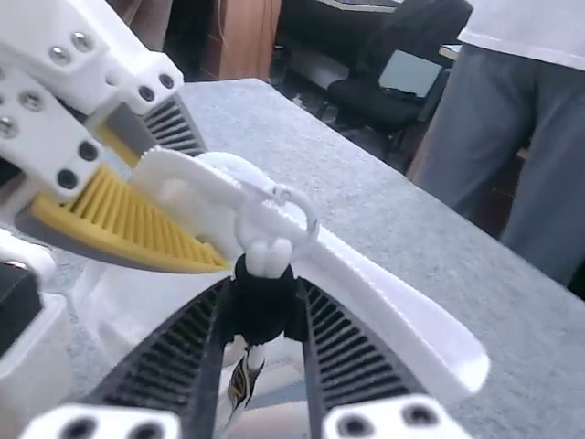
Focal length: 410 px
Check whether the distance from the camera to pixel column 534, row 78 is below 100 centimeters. yes
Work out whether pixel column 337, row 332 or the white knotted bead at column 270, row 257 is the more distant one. the white knotted bead at column 270, row 257
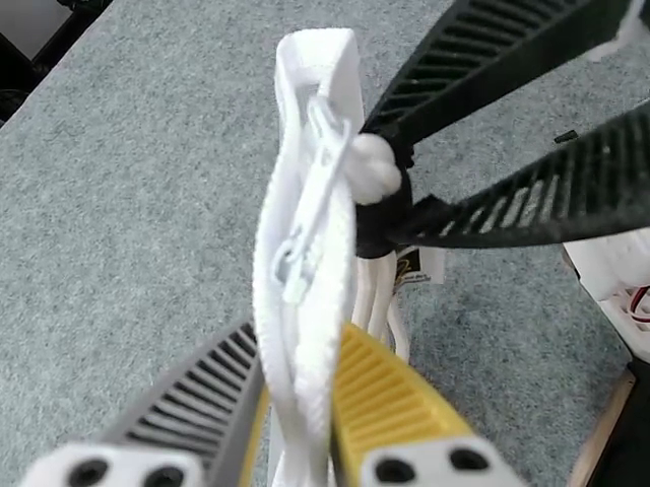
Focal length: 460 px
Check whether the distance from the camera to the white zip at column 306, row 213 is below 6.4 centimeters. no
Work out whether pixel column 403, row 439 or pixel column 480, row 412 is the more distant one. pixel column 480, row 412
